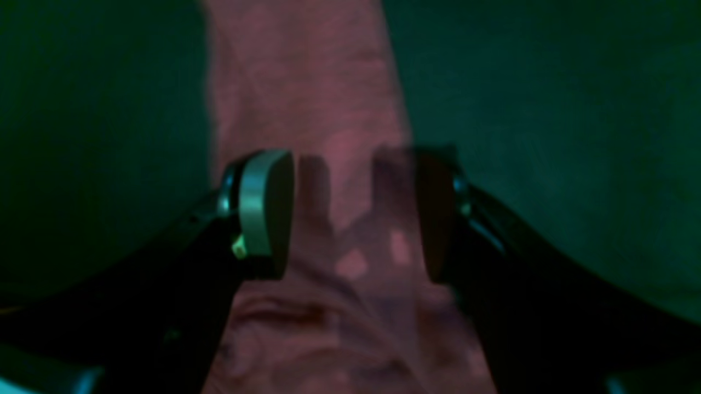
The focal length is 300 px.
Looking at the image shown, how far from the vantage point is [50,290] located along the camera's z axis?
191mm

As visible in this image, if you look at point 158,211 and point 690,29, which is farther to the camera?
point 158,211

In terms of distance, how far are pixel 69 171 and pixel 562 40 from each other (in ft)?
0.864

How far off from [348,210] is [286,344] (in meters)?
0.076

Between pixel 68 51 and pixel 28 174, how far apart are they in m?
0.080

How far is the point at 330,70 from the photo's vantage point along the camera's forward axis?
141 mm

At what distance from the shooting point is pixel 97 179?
0.171 m

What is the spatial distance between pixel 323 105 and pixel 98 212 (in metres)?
0.149

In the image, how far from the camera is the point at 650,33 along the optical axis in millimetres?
122

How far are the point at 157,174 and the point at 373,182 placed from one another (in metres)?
0.120

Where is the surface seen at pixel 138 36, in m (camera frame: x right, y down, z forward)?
(-0.108, -0.082, 0.151)

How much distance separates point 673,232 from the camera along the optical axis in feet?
0.445

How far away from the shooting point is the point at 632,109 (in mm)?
128

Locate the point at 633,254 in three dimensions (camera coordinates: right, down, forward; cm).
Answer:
(13.3, 2.7, 14.0)

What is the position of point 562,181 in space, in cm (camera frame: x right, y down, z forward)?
(9.8, -0.7, 13.8)

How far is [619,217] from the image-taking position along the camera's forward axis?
0.451ft

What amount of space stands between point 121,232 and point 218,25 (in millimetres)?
130

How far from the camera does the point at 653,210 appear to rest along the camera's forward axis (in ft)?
0.443

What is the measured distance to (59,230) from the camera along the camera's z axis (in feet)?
0.597

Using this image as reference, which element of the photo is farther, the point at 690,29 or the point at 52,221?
the point at 52,221
